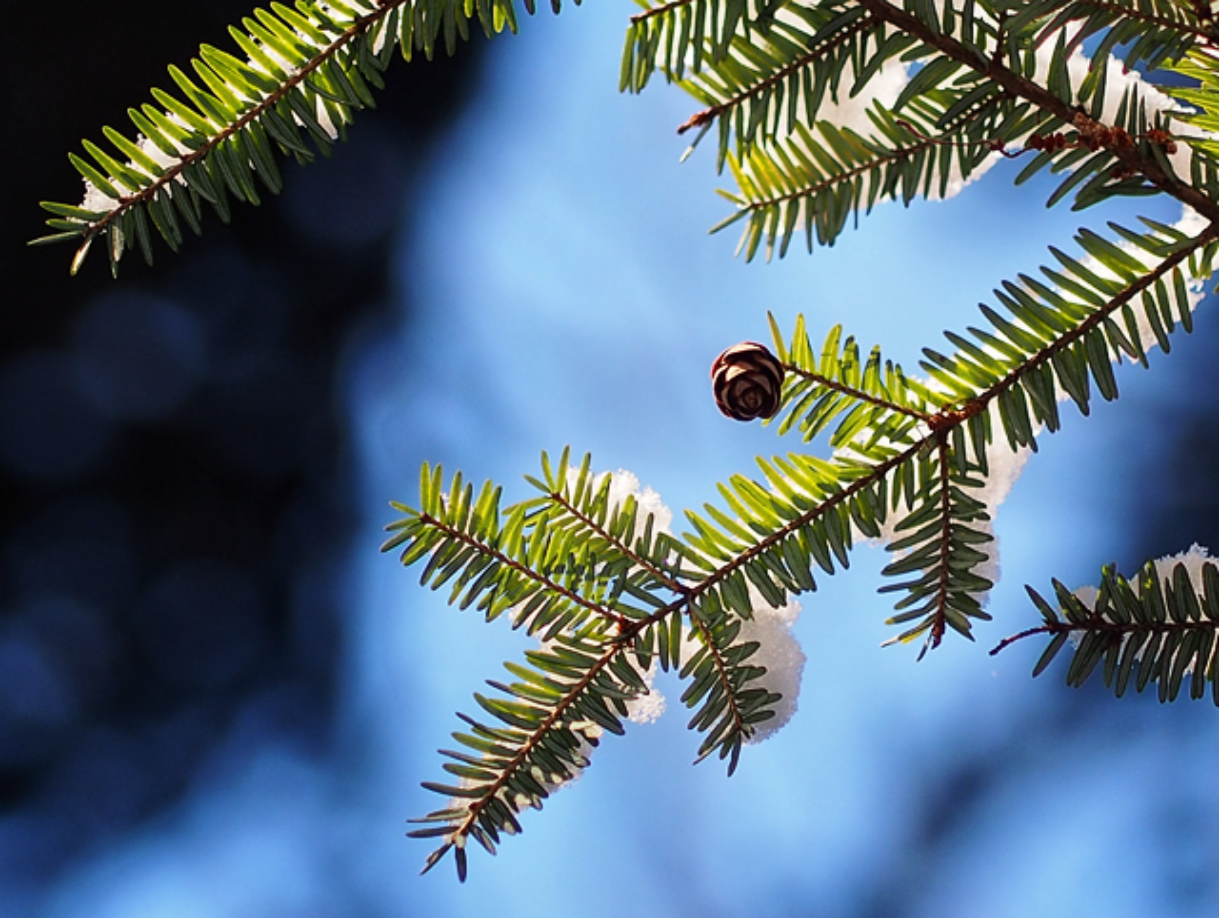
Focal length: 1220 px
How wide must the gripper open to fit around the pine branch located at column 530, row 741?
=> ~1.0 inches
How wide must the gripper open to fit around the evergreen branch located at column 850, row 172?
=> ~0.7 inches
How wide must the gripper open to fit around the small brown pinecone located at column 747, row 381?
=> ~0.5 inches
